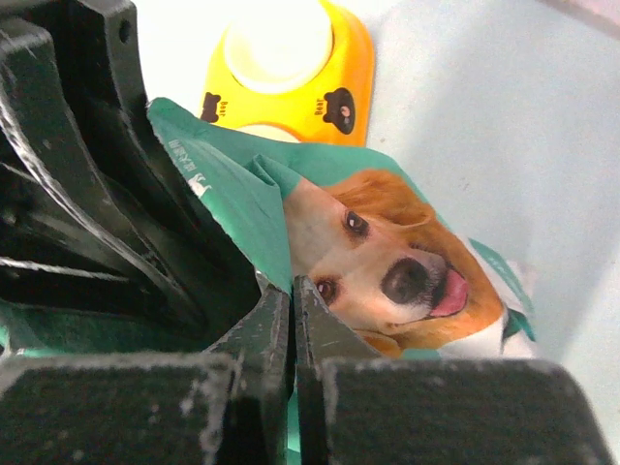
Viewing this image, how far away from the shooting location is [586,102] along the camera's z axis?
457 mm

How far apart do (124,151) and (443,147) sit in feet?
1.282

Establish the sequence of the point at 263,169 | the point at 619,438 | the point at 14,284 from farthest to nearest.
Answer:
the point at 619,438 > the point at 263,169 > the point at 14,284

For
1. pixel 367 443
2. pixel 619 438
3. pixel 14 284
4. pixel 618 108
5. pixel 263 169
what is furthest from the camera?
pixel 618 108

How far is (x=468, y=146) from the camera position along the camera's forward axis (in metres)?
0.465

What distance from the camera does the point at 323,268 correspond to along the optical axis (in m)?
0.172

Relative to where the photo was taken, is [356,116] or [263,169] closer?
[263,169]

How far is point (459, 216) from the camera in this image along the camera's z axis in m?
0.446

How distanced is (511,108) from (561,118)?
52 millimetres

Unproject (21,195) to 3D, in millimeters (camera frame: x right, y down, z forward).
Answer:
(-90, -12, 125)

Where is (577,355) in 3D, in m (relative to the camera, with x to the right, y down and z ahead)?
(0.250, 0.114, 0.395)

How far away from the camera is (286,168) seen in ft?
0.581

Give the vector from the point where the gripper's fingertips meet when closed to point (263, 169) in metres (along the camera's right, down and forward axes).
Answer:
(-0.013, -0.044, 0.024)

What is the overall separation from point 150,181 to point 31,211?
0.133ft

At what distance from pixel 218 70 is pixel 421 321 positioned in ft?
1.368

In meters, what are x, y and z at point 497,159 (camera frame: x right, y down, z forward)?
(0.201, -0.079, 0.456)

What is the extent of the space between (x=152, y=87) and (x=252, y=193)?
0.483 meters

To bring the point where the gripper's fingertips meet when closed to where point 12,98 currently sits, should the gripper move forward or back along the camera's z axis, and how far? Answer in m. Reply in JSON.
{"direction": "back", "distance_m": 0.049}

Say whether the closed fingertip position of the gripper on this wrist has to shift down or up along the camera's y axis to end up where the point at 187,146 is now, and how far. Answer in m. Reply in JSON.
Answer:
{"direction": "up", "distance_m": 0.049}

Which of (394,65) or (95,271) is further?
(394,65)

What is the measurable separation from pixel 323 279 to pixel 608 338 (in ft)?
1.184

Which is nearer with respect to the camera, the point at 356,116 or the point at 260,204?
the point at 260,204

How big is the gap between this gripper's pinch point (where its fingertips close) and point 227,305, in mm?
41

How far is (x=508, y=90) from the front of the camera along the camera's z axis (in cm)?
47.4

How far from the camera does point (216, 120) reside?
1.558ft

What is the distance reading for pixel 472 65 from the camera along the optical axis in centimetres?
49.0

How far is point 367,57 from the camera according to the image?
501 millimetres
